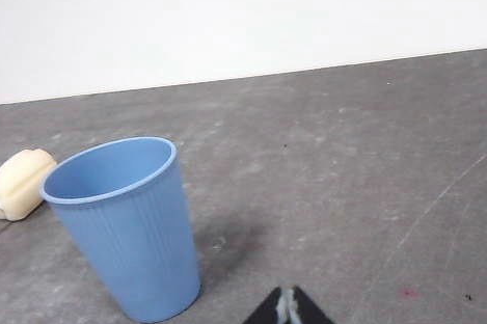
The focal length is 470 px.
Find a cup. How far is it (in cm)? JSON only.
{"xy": [116, 194], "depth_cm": 24.5}
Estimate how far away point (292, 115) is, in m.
0.597
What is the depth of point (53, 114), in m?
0.784
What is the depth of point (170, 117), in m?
0.672
